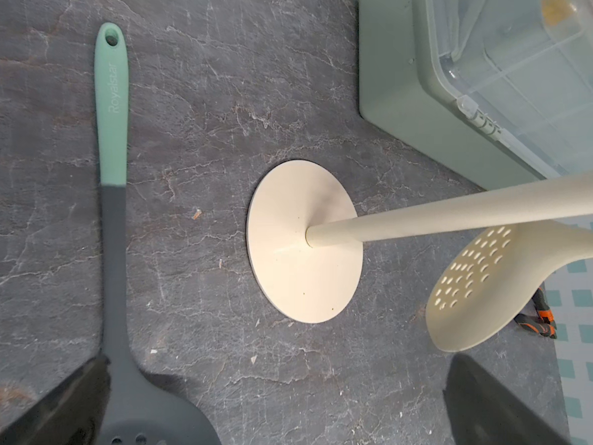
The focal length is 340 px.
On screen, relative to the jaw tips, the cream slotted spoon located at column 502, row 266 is higher.
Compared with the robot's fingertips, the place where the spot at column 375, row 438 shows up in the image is lower.
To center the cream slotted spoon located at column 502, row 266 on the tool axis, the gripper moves 0.127 m right and 0.034 m down.
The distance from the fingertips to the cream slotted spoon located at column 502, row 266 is 0.158 m.
